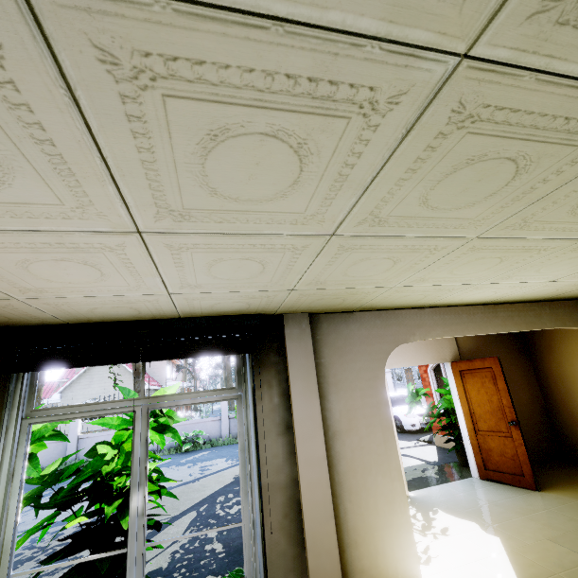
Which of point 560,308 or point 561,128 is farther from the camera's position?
point 560,308

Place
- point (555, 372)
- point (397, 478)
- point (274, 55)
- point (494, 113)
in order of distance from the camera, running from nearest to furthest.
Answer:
1. point (274, 55)
2. point (494, 113)
3. point (397, 478)
4. point (555, 372)

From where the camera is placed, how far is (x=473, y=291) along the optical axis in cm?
344

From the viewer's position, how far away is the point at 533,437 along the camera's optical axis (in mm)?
6070

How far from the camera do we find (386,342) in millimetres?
3708

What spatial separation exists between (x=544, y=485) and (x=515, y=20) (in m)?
6.76

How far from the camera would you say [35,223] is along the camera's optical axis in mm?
1321

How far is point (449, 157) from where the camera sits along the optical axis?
118 centimetres

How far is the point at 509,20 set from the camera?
2.37 feet

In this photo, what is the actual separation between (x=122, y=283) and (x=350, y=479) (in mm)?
2880

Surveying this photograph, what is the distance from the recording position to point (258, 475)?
2.95 meters

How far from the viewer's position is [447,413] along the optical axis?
21.6 ft

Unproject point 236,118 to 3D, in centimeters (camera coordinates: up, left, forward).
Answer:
(51, 16, 91)

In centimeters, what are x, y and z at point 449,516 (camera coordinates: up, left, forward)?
(-324, -229, 429)

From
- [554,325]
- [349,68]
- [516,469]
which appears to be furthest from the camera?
[516,469]

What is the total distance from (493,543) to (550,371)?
4298 mm

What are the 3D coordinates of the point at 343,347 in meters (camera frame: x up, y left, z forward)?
(-0.69, -0.65, 3.57)

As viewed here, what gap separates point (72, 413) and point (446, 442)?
22.6ft

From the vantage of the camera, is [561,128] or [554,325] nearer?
[561,128]

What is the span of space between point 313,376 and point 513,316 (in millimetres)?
3136

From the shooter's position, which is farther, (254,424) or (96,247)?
(254,424)

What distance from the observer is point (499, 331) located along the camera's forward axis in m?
4.14

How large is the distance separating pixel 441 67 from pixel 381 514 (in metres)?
3.73
